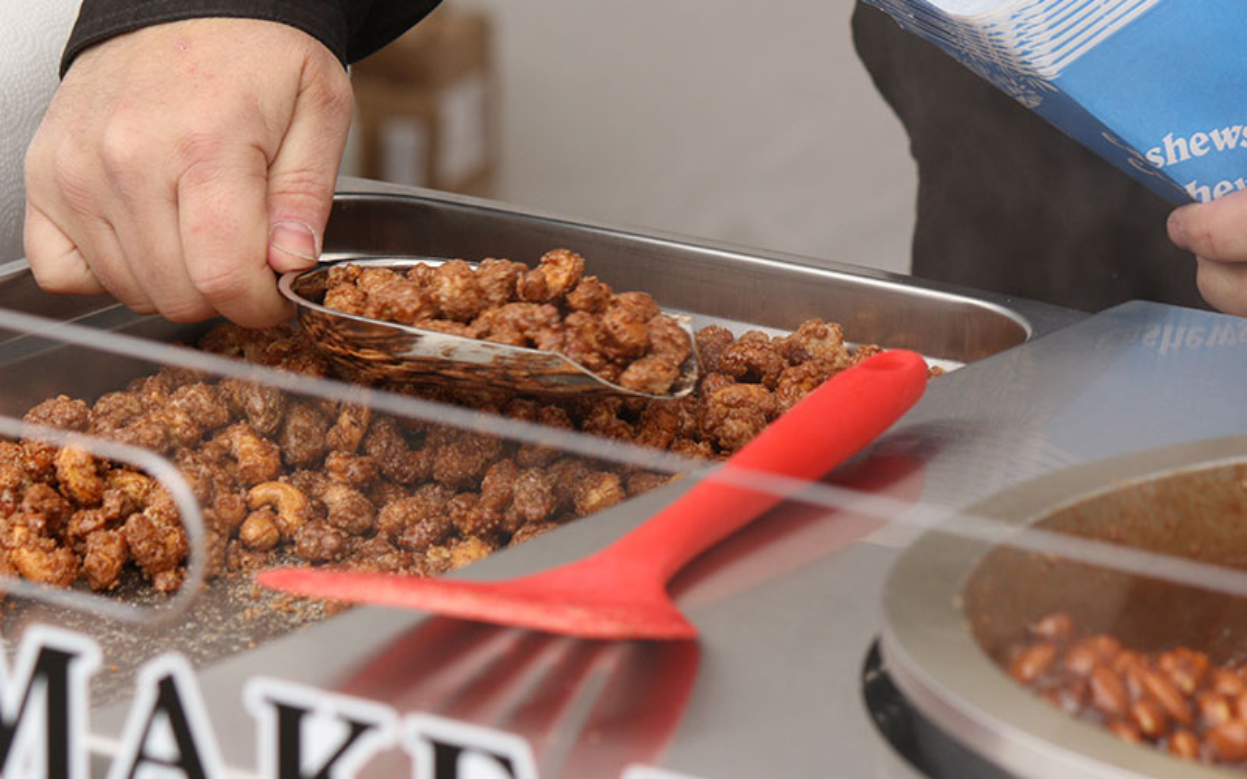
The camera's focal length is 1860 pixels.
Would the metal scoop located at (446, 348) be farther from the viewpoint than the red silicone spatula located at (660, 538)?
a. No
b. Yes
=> b
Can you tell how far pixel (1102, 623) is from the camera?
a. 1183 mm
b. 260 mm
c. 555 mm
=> c
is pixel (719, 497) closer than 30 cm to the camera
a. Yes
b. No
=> b
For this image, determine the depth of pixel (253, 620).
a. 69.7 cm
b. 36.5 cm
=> a
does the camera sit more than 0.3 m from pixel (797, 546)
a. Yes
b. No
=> a
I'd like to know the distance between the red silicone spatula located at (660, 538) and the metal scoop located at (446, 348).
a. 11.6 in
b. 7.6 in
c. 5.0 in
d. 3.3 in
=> b
